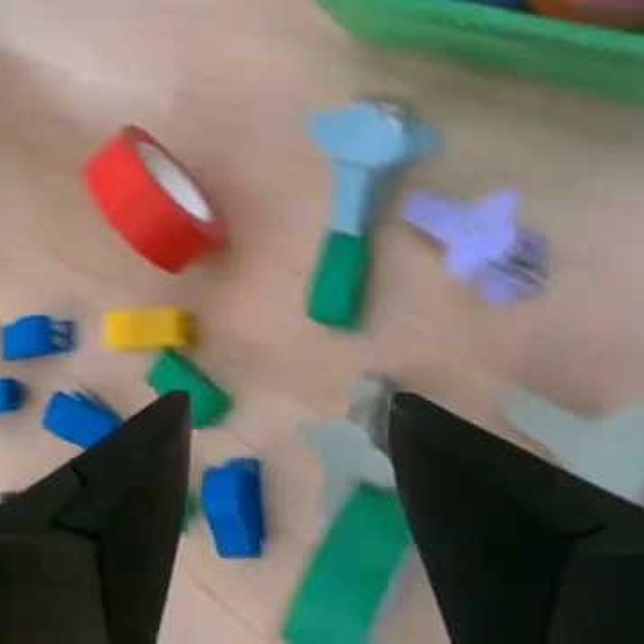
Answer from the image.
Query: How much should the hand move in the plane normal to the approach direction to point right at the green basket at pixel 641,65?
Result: Move 0.106 metres to the right and 0.067 metres up.
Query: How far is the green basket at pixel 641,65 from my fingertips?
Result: That's about 0.154 metres.
